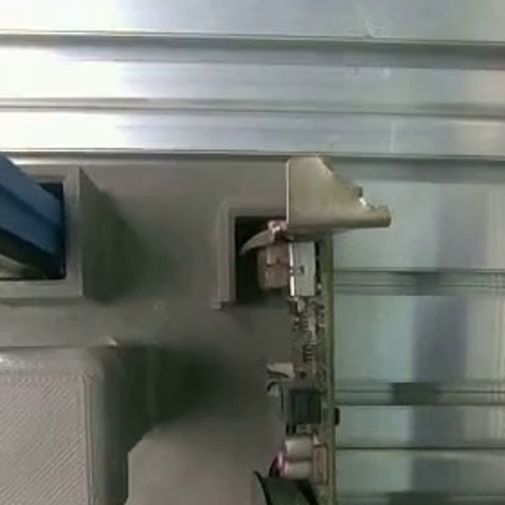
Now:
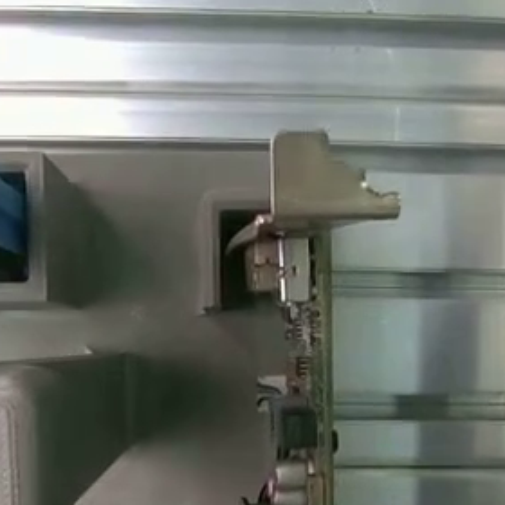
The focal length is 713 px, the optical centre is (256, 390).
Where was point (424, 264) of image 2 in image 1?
[417, 264]
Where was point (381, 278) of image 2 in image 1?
[378, 277]
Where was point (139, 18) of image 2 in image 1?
[160, 42]
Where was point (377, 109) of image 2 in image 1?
[375, 123]
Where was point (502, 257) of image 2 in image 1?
[488, 257]
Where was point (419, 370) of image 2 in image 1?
[413, 360]
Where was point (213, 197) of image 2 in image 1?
[230, 204]
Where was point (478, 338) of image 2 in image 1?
[467, 331]
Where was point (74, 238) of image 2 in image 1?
[103, 241]
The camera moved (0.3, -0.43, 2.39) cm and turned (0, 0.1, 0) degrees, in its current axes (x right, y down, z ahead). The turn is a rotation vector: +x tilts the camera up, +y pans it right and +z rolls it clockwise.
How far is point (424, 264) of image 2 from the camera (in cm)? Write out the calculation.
Same point in image 1: (417, 264)
Lens distortion: small
Without the rotation = (417, 264) rotated by (0, -0.1, 0) degrees = (416, 264)
Parallax in x = 416 - 424 = -8 px, too small to triangulate
Depth by eye: about 22.8 cm
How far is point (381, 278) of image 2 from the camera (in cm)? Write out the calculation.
Same point in image 1: (378, 277)
Lens distortion: small
Without the rotation = (378, 277) rotated by (0, -0.1, 0) degrees = (377, 277)
Parallax in x = 377 - 381 = -4 px, too small to triangulate
Depth by eye: about 22.8 cm
